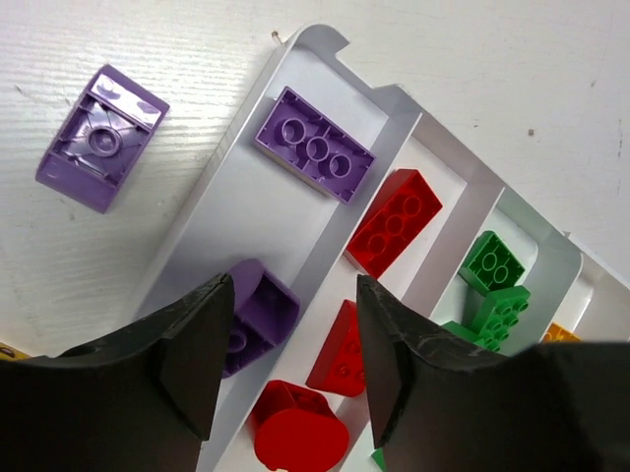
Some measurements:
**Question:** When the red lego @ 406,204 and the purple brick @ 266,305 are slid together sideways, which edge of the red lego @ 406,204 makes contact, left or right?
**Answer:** left

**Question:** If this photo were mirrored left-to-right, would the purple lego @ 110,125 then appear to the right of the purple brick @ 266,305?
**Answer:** yes

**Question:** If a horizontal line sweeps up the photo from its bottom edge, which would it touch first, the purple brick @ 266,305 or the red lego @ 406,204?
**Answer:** the purple brick

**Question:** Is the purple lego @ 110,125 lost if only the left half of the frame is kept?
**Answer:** no

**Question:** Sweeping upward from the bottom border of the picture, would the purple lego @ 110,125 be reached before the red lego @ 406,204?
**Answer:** no

